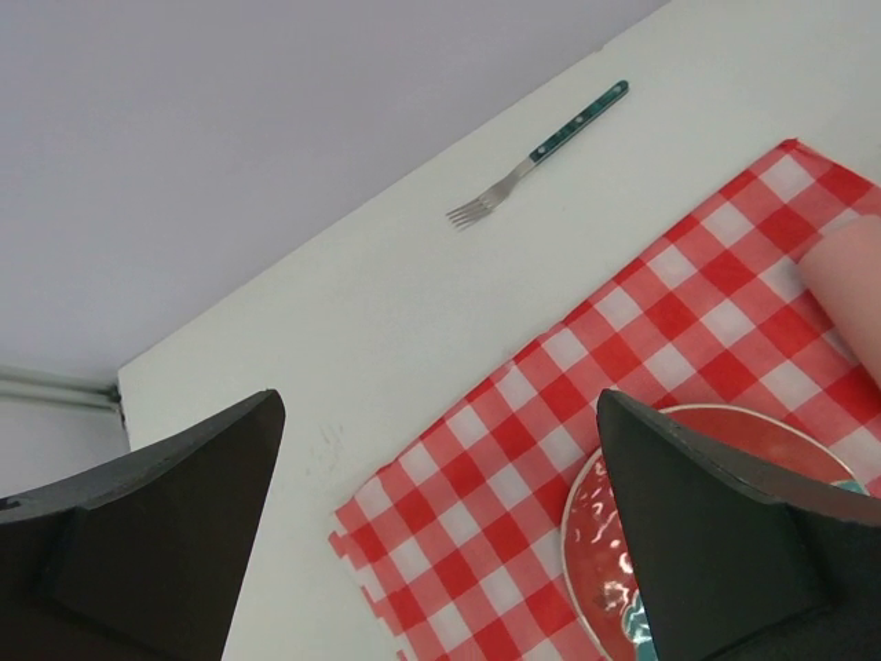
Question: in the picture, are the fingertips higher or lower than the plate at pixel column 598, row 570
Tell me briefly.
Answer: In the picture, the fingertips appear higher than the plate at pixel column 598, row 570.

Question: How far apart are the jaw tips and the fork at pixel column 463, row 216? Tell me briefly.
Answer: Looks like 43.2 cm.

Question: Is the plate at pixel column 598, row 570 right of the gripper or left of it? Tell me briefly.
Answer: Confirmed: right.

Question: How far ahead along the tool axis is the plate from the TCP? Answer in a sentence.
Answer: I'd say 4.3 cm.

